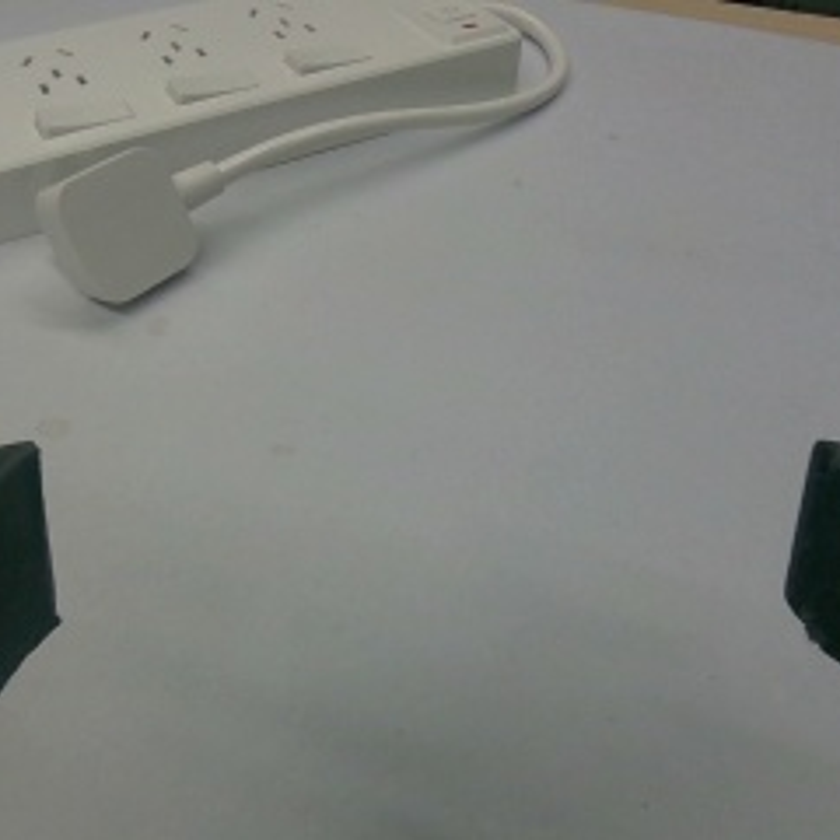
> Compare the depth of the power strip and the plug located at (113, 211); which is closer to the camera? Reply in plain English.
It's the plug.
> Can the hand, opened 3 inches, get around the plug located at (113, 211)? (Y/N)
Y
